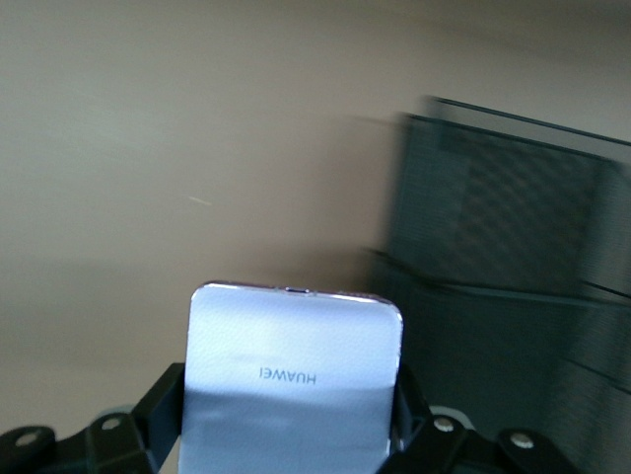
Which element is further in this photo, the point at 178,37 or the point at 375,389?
the point at 178,37

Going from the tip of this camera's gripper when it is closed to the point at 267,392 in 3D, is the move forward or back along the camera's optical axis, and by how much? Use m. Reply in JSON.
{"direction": "back", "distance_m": 0.032}

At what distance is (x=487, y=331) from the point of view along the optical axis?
15.94 inches

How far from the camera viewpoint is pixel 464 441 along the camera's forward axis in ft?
0.338

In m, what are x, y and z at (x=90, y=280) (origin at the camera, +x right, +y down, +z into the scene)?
(-0.206, 0.038, 0.342)

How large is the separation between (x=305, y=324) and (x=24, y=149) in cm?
32.8

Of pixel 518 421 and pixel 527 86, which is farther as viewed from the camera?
pixel 518 421

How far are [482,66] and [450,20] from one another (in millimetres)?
55

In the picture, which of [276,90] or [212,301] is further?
[276,90]

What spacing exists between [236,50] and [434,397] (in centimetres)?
39.6

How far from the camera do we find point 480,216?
0.392 m

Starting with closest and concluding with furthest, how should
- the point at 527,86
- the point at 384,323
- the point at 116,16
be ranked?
the point at 384,323 → the point at 116,16 → the point at 527,86

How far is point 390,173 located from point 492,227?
0.124 m

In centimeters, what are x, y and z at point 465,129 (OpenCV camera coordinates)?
(14.7, -10.8, 37.7)

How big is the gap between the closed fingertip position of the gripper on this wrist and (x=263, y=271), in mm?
208

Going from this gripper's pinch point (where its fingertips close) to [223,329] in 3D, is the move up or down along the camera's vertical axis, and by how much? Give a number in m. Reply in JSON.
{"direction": "up", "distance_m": 0.028}

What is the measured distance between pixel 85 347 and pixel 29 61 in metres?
0.250

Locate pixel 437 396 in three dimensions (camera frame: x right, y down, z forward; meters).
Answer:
(0.127, 0.169, 0.405)

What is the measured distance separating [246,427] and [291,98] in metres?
0.292

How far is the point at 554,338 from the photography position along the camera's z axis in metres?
0.419

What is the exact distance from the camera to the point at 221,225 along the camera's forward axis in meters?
0.354

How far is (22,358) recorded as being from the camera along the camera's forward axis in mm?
340

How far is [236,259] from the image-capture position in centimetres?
36.0

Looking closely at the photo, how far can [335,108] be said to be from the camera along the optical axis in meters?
0.357

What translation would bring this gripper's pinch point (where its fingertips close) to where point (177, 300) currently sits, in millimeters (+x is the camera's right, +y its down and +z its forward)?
(-120, -2, 192)

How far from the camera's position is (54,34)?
1.032 ft

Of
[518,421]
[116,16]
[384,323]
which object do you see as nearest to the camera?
[384,323]
